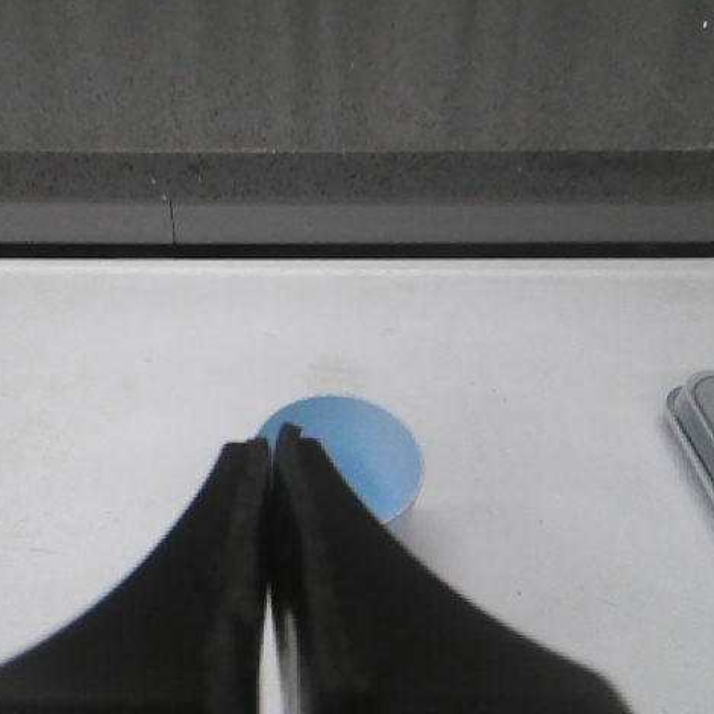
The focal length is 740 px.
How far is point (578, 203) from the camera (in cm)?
53.2
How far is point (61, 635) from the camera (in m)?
0.066
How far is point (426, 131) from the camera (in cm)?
52.6
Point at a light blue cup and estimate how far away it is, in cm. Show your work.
Location: (375, 449)
Edge pixels: (295, 403), (418, 490)
Size in the image = √((418 - 295)² + (490 - 403)²) = 151 px
Actual size ≈ 6.8 cm
Distance = focal length · actual size / size in the image = 740 · 6.8 / 151 = 33.3 cm
